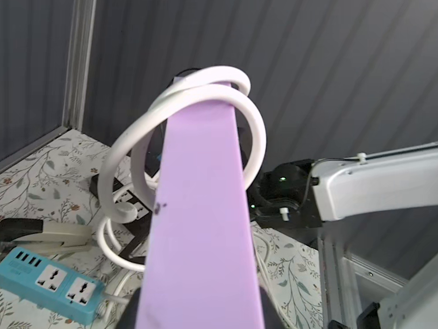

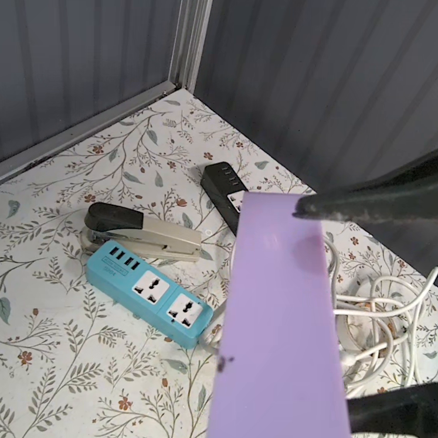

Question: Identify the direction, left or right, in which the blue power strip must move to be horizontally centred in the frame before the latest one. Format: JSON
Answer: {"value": "right"}

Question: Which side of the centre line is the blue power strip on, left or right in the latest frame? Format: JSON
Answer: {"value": "left"}

